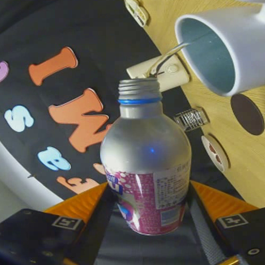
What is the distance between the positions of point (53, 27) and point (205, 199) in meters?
1.00

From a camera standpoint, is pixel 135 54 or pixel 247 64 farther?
pixel 135 54

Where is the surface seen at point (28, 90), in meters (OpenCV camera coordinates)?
(-0.607, -0.264, 0.857)

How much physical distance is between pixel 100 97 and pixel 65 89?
0.20 metres

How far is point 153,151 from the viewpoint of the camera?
10.3 centimetres

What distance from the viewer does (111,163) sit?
11.1 cm

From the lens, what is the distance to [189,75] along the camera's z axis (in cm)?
49.4

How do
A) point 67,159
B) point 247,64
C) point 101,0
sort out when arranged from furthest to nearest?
point 67,159 → point 101,0 → point 247,64

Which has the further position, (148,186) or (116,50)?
(116,50)

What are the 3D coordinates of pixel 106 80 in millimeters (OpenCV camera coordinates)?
(-133, -300, 847)

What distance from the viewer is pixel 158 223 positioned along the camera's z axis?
124 millimetres

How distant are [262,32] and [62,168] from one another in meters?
1.31

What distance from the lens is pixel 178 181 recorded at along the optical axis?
0.371 ft

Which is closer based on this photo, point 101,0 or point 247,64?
point 247,64

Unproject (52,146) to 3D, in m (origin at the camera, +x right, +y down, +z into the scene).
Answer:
(-0.531, 0.110, 1.065)

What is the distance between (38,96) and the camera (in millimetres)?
879

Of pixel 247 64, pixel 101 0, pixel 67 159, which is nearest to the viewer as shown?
pixel 247 64

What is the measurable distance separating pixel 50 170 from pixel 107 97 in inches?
31.04

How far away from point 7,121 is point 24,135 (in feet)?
0.55

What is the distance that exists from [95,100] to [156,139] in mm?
850

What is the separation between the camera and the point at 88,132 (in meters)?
1.01

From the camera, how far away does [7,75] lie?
79.3cm

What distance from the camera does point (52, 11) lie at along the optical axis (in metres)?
0.62
